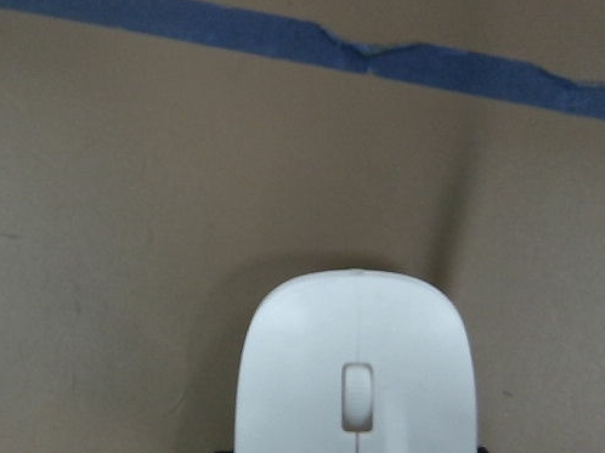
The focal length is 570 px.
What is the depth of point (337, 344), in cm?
13.6
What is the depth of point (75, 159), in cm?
14.5
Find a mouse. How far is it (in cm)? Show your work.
Pixel: (356, 435)
Edge pixels: (236, 417), (475, 417)
Size in the image = 475 - 236 = 239 px
Real size ≈ 5.7 cm
Distance from the camera = focal length × real size / size in the image = 570 × 5.7 / 239 = 13.6 cm
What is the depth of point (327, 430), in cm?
13.5
